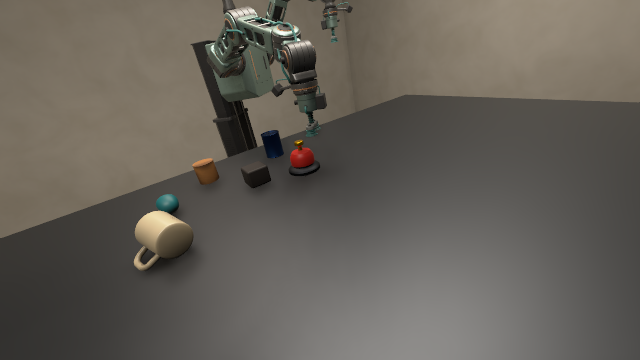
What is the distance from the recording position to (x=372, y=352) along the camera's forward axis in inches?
11.51

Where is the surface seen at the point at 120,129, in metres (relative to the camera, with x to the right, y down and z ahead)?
(-2.059, -0.521, 2.778)

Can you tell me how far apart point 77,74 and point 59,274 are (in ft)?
9.39

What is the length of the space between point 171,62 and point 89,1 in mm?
747

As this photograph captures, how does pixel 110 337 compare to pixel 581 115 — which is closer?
pixel 110 337

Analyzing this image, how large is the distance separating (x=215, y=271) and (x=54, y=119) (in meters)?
3.13

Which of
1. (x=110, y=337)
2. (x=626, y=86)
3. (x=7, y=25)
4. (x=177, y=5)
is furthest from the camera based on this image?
(x=177, y=5)

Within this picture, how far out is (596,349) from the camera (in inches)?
10.16

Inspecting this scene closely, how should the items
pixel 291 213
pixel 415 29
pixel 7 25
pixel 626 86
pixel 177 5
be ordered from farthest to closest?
pixel 415 29 → pixel 177 5 → pixel 7 25 → pixel 626 86 → pixel 291 213

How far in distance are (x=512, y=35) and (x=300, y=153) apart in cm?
260.7

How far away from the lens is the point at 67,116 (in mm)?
2530

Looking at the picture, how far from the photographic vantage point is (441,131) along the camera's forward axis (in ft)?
2.79

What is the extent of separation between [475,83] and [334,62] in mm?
1981

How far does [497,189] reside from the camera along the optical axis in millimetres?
520

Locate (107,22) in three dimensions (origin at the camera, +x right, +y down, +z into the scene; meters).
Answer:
(-1.977, -1.465, 2.503)

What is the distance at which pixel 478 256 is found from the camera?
0.38 m

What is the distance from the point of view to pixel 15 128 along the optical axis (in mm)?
2367

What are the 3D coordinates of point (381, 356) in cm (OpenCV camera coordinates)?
(6.6, 18.8, 28.7)

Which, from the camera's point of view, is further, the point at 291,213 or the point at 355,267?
the point at 291,213

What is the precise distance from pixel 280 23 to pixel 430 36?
2.83 metres

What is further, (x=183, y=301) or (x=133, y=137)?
(x=133, y=137)

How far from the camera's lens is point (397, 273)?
382 millimetres

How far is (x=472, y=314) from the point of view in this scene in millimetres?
310
